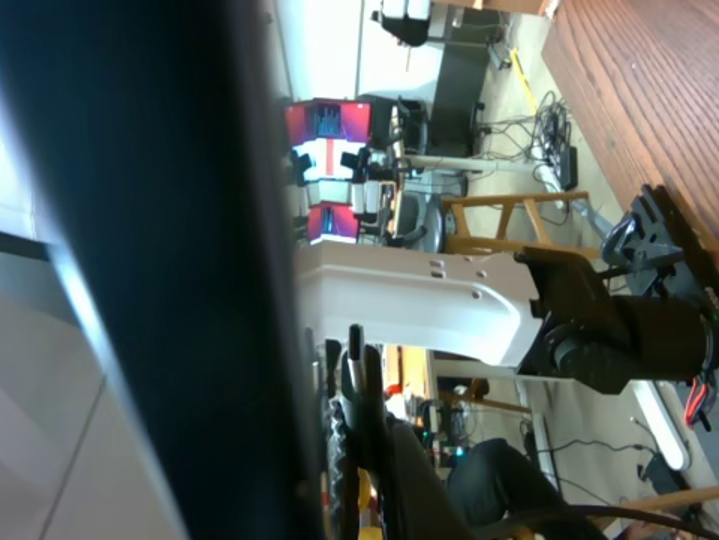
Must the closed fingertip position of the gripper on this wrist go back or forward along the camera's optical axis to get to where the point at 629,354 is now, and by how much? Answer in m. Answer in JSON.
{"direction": "forward", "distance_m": 0.221}

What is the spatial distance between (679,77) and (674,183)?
9.5cm

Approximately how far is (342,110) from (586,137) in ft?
9.040

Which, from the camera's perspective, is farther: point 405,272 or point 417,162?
point 417,162

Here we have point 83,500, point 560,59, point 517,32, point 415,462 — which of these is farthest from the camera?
point 83,500

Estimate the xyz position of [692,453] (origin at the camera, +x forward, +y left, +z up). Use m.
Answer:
(1.613, -1.152, -0.635)

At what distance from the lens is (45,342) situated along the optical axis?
3.415m

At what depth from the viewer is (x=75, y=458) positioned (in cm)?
350.0

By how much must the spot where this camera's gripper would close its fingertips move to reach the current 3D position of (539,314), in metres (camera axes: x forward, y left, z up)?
(0.207, -0.110, 0.006)

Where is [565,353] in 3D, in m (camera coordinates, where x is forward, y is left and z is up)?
(0.305, -0.132, -0.053)

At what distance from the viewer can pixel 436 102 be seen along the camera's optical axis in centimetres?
358.8

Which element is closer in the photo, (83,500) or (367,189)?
(367,189)

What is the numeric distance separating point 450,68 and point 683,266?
3458 mm

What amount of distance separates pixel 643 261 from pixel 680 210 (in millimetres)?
57

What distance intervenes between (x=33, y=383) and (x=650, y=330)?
3777 millimetres

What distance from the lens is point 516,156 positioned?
2887 mm

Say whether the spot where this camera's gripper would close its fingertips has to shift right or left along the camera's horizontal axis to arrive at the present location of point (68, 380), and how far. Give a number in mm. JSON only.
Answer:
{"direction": "left", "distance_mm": 2111}

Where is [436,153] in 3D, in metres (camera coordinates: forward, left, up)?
(3.664, -0.589, 0.880)

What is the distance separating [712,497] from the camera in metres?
1.445

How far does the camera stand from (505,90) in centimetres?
320.8

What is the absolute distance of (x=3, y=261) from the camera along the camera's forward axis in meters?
0.252

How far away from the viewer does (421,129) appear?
11.662 ft

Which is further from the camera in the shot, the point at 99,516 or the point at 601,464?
the point at 99,516

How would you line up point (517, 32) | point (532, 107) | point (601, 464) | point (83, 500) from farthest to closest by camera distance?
point (83, 500) > point (517, 32) > point (532, 107) > point (601, 464)

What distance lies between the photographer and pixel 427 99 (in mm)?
3601

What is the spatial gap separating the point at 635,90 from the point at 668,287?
0.725ft

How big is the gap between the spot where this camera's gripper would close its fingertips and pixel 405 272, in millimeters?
215
